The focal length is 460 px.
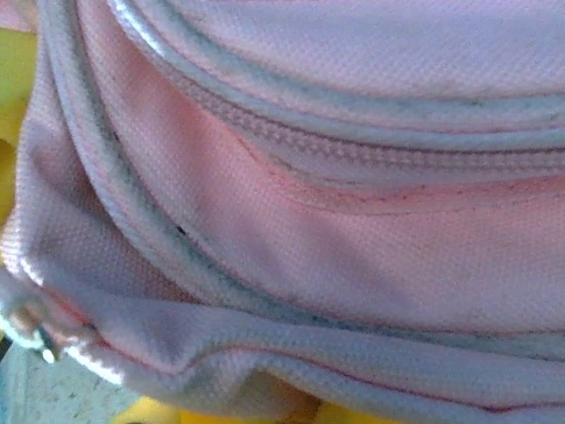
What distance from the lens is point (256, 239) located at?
0.067 m

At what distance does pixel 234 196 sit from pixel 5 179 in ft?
0.127

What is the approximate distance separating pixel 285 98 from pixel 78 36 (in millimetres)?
35

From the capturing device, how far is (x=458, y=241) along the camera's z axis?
6.5cm

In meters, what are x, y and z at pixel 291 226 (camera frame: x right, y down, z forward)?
(0.001, 0.002, 0.067)

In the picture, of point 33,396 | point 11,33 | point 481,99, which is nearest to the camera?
point 481,99

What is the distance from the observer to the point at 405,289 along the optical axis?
2.53 inches

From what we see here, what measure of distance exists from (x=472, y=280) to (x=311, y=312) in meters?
0.023

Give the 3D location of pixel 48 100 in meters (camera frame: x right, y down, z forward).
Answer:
(-0.037, -0.018, 0.072)

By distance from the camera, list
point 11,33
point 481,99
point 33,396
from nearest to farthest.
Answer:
point 481,99
point 11,33
point 33,396

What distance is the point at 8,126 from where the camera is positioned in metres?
0.072

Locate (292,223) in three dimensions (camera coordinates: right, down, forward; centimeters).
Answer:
(0.2, 0.2, 6.7)

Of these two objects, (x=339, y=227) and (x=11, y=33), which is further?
(x=11, y=33)

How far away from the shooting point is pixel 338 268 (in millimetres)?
65

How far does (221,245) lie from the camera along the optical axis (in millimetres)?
67

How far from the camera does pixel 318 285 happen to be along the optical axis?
65 mm

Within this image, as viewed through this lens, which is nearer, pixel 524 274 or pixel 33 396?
pixel 524 274

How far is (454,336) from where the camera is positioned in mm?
64

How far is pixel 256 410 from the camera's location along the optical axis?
63mm

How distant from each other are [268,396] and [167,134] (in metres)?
0.040

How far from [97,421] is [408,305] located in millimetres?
185

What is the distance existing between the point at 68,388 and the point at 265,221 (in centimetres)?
18.6
